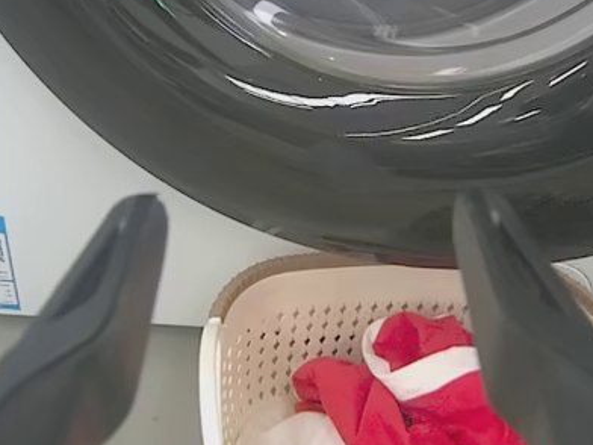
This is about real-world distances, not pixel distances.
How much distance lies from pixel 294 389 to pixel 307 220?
18.8cm

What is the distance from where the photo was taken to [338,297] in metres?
0.554

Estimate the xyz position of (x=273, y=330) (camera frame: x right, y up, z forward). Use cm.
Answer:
(-1.6, -7.5, 55.2)

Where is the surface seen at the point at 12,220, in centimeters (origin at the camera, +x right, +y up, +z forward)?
(-20.1, 0.2, 53.7)

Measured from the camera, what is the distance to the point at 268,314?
543 mm

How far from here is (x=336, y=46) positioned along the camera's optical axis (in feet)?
1.377

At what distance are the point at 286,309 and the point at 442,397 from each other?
12.7 centimetres

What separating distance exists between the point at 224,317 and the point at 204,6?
20.3cm

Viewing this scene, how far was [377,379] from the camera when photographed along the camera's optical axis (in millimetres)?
500

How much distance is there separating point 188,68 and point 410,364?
0.232 m

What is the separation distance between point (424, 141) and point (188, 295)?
0.253m

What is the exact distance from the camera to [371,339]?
21.10 inches

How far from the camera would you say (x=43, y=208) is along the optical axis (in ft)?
1.728

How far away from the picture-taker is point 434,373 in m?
0.482

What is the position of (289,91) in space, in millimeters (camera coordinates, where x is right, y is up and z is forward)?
(-4, 74, 417)

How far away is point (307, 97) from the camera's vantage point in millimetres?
419

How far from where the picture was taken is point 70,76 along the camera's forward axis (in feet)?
1.319

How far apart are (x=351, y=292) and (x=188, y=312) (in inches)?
5.43
